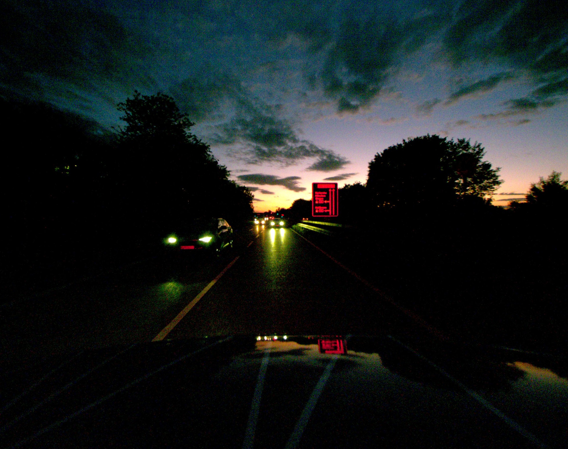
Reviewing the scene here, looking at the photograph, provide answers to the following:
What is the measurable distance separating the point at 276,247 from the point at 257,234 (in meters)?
10.0

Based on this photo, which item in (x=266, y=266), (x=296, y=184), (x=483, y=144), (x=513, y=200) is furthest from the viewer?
(x=513, y=200)

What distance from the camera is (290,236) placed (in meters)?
19.5

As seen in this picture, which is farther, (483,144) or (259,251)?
(483,144)

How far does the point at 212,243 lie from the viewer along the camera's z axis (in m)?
8.67

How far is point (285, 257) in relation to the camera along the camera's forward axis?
9.55 m

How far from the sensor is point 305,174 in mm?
21894

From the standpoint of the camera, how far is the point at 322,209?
73.5ft

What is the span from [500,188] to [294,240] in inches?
910

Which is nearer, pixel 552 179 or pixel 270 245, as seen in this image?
pixel 270 245

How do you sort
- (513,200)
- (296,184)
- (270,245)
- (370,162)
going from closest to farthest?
(270,245), (296,184), (370,162), (513,200)

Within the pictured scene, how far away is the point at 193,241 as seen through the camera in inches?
322

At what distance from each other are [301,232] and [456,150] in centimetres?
2110

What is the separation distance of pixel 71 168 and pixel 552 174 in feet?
192

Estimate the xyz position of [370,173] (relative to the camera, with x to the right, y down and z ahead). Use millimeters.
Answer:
(13501, -8033, 36612)

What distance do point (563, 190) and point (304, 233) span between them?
27.0m

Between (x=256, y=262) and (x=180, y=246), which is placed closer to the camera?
(x=180, y=246)

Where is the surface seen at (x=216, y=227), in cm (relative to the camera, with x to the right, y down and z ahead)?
(-297, 15, 990)

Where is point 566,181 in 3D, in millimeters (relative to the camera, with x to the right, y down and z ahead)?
(30366, -4614, 26227)

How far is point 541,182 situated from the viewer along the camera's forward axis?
87.7 feet

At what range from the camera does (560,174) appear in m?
25.2

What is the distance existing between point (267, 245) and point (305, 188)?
10214 mm

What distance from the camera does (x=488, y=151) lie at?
84.8 feet
